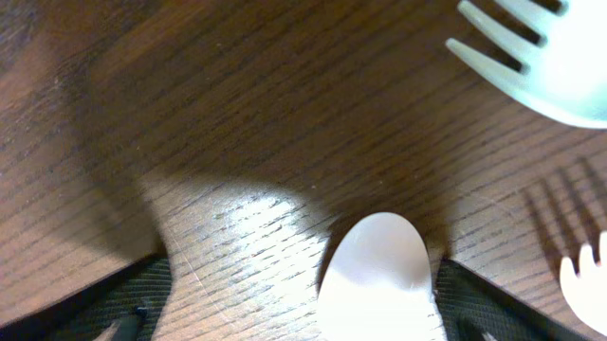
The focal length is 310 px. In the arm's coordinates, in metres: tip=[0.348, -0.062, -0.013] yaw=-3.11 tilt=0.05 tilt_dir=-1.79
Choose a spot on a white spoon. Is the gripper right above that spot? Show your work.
White spoon: pixel (376, 299)
Where the gripper would land: (300, 278)
Gap right in the picture ≈ 0.025 m
Gap up in the picture ≈ -0.009 m
Picture right, in the arm's axes = (cos(yaw), sin(yaw)) = (cos(-3.11), sin(-3.11)) = (-1.000, -0.032)
Picture up, in the arm's axes = (-sin(yaw), cos(yaw)) = (0.032, -1.000)
Move = gap right × picture right + gap up × picture up = 0.025 × (-1.000, -0.032) + (-0.009) × (0.032, -1.000) = (-0.025, 0.008) m
New position = tip + move = (0.348, -0.062) + (-0.025, 0.008) = (0.323, -0.054) m
Distance to move = √((-0.025)² + 0.008²) = 0.026 m
Lined up (within 0.02 m)? 0.026 ≥ 0.02, so no
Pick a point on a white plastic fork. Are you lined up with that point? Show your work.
White plastic fork: pixel (560, 83)
Where the gripper would land: (300, 278)
Gap right in the picture ≈ 0.056 m
Gap up in the picture ≈ 0.060 m
Picture right, in the arm's axes = (cos(yaw), sin(yaw)) = (cos(-3.11), sin(-3.11)) = (-1.000, -0.032)
Picture up, in the arm's axes = (-sin(yaw), cos(yaw)) = (0.032, -1.000)
Move = gap right × picture right + gap up × picture up = 0.056 × (-1.000, -0.032) + 0.060 × (0.032, -1.000) = (-0.054, -0.062) m
New position = tip + move = (0.348, -0.062) + (-0.054, -0.062) = (0.294, -0.124) m
Distance to move = √((-0.054)² + (-0.062)²) = 0.082 m
Lined up (within 0.02 m)? 0.082 ≥ 0.02, so no
